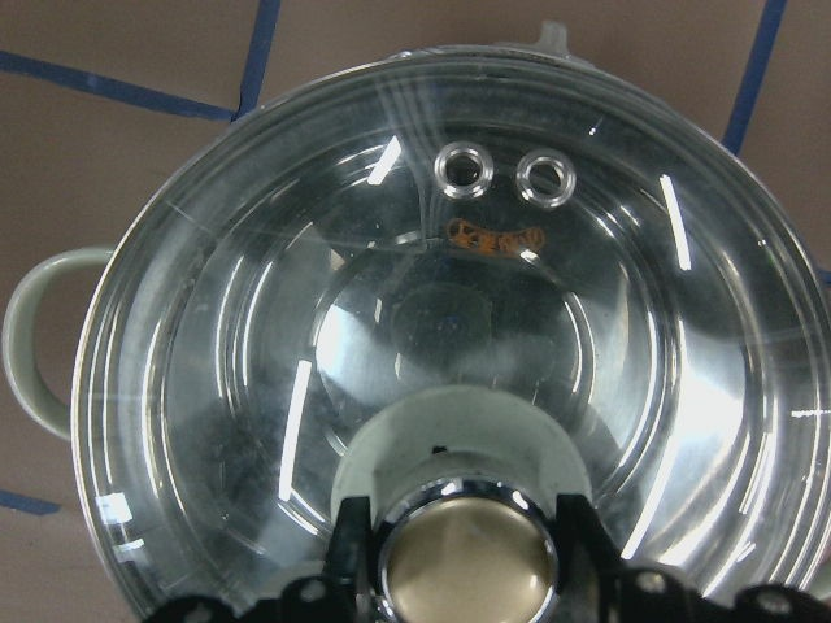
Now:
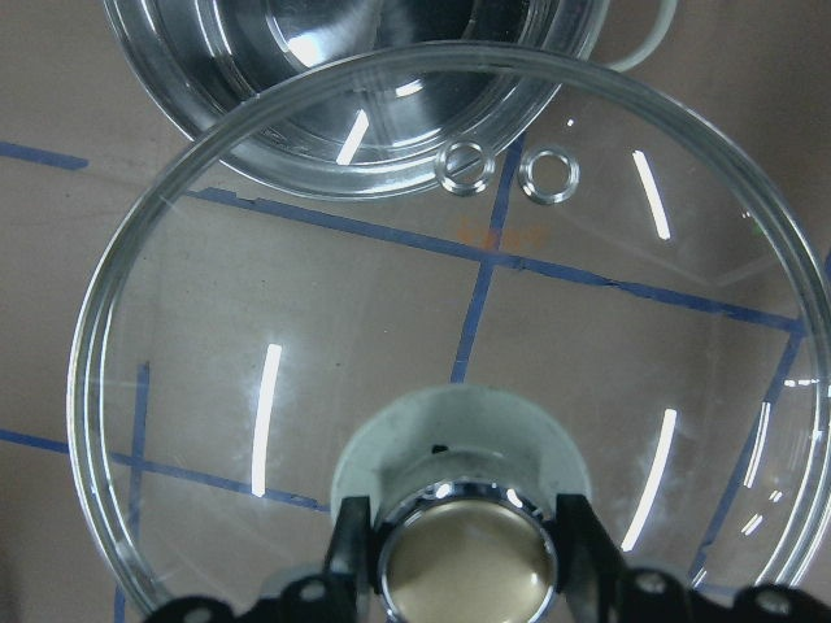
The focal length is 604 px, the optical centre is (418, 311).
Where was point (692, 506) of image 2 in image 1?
out of view
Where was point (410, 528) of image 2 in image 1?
moved
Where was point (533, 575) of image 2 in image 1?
moved
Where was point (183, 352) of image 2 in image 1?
out of view
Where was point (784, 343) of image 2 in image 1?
out of view
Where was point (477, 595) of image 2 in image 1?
moved
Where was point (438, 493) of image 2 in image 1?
moved
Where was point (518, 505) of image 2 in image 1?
moved
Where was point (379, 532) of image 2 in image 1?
on the gripper
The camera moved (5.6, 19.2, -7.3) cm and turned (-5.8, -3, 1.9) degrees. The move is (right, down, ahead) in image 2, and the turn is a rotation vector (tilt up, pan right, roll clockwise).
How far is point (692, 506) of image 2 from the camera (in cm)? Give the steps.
Match in image 1: out of view, so can't triangulate
Depth ≈ 48.3 cm
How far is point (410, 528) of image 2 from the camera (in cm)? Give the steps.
Match in image 1: it moved, so can't triangulate
Depth ≈ 13.5 cm
